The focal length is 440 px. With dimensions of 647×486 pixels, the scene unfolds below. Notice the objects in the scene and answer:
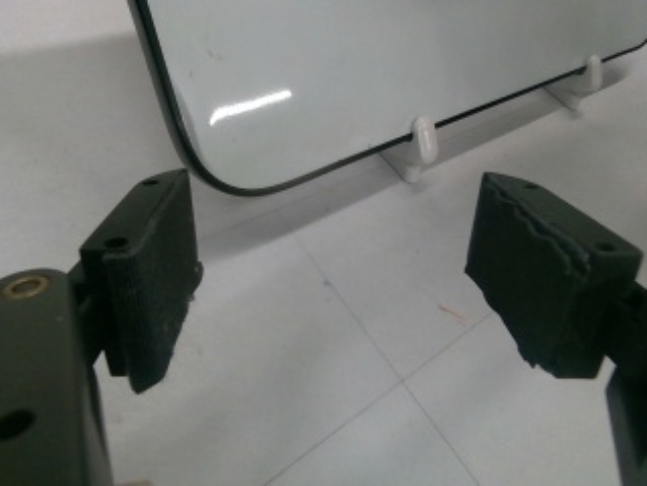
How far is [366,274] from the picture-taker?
19.5 cm

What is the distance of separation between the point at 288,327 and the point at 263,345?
0.012 m

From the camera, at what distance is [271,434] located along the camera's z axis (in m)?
0.148

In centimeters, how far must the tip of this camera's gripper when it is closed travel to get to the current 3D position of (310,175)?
7.8

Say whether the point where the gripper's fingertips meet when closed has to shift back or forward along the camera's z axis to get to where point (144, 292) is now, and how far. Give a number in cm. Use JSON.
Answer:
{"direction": "back", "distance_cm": 3.1}

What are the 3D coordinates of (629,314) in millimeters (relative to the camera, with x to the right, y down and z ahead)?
(53, 12, 77)

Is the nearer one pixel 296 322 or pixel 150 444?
pixel 150 444

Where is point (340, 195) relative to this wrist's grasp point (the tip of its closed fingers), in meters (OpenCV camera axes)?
(0.007, -0.019, 0.108)

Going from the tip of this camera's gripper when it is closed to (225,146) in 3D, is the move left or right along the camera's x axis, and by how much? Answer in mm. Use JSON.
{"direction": "left", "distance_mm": 36}

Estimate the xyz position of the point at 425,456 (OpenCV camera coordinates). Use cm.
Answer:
(3.6, 7.6, 15.7)

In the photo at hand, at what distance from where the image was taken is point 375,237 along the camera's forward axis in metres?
0.207

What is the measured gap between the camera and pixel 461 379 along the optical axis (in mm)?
178

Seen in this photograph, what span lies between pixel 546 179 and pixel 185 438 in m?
0.240

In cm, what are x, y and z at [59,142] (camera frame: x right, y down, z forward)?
(-11.8, -4.5, 19.0)

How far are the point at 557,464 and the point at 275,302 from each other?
0.406ft

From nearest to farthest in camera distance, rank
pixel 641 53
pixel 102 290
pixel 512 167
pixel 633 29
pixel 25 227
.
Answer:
pixel 102 290
pixel 25 227
pixel 512 167
pixel 633 29
pixel 641 53

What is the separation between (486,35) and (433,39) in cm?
4.0

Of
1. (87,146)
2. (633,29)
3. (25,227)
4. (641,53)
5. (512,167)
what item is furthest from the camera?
(641,53)

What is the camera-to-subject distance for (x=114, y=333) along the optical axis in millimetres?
80

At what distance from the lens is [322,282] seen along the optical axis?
18.6 centimetres

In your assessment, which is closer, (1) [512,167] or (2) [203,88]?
(2) [203,88]

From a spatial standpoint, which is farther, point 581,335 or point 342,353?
point 342,353

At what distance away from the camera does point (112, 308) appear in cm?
7.8

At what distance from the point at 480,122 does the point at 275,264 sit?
17.4cm

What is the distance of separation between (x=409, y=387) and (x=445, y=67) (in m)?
0.151

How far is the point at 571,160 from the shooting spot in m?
0.282

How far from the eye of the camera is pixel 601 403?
0.620 ft
